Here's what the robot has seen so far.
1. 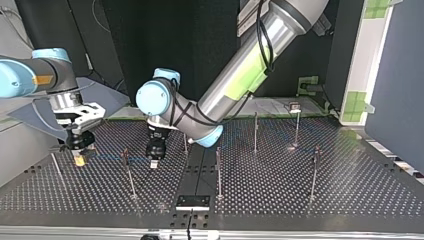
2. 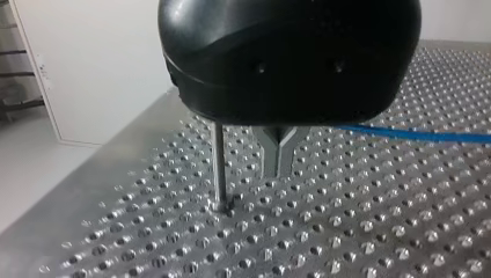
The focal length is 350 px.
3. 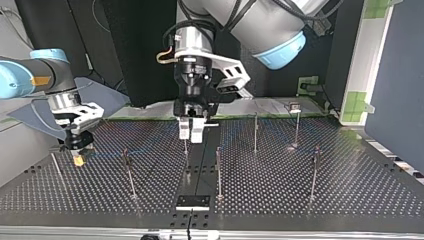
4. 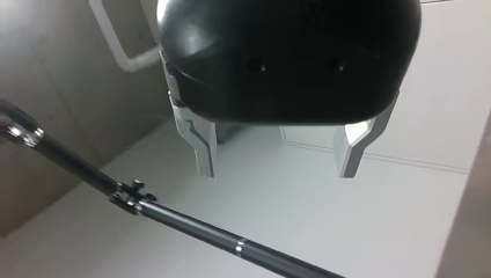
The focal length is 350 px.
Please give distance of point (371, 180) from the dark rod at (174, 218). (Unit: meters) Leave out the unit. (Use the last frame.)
1.183
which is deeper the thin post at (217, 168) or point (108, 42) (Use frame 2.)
point (108, 42)
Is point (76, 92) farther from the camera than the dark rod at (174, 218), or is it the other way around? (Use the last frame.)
point (76, 92)
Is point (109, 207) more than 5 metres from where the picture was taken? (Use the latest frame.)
no
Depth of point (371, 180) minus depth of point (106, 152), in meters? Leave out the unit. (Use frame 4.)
-0.800
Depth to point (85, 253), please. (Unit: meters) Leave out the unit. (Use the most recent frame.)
1.676
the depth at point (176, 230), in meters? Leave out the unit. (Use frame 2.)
0.233
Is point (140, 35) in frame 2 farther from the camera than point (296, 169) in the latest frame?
no
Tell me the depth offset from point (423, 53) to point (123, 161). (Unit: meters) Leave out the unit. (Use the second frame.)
-0.260
